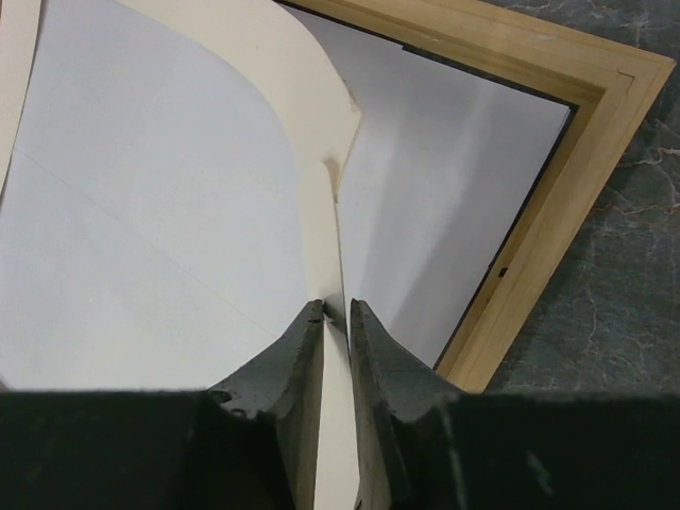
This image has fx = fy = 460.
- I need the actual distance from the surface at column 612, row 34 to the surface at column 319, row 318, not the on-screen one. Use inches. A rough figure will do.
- Approximately 6 in.
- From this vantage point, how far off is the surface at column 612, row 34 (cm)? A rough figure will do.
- That's 17 cm.
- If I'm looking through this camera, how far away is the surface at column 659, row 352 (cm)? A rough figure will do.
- Close to 17 cm.
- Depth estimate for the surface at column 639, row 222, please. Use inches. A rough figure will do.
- The depth is 7 in.
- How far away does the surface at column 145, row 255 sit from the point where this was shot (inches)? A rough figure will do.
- It's 11 in away.
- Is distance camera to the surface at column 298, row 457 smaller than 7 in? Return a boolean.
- true
